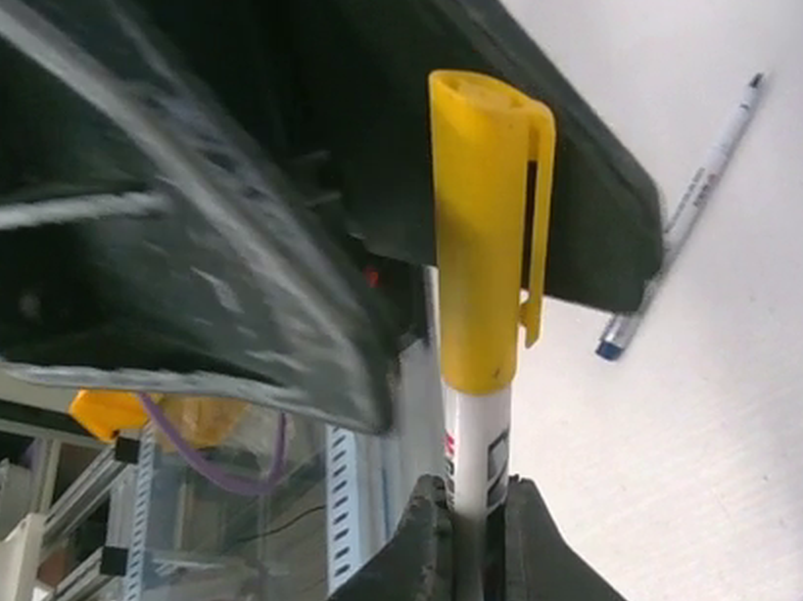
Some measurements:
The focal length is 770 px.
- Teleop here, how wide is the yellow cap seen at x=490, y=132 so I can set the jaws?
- 14 mm.
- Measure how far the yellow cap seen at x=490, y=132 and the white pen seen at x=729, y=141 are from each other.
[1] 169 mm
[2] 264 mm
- 2
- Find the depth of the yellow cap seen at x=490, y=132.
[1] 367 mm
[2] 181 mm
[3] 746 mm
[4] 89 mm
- 4
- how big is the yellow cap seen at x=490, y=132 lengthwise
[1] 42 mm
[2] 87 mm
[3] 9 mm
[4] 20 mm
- 1
